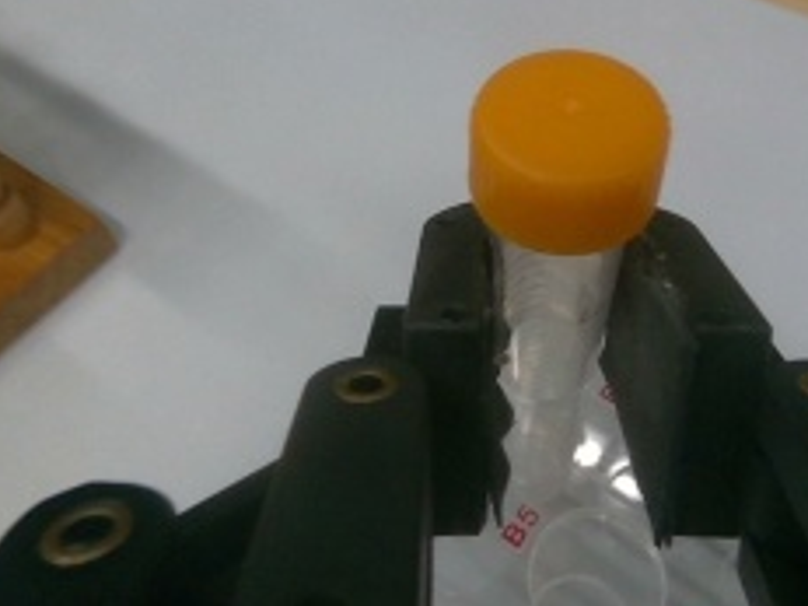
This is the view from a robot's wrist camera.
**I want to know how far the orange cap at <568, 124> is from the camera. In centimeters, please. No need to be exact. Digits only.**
6

